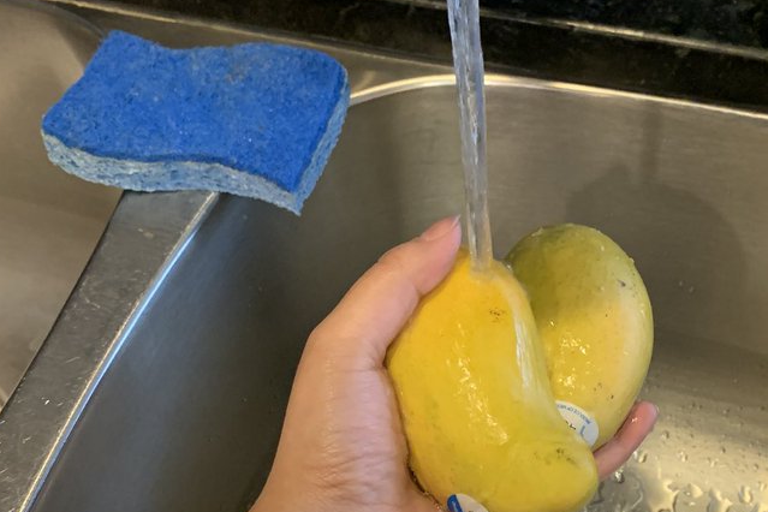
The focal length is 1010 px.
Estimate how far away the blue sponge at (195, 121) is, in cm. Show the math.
Opposite edges: (56, 100), (340, 137)
True size ~ 18.1 cm
Apparent size = sqrt((340 - 56)**2 + (137 - 100)**2) = 286 px
Depth = focal length * true size / apparent size = 1010 * 18.1 / 286 = 63.9 cm
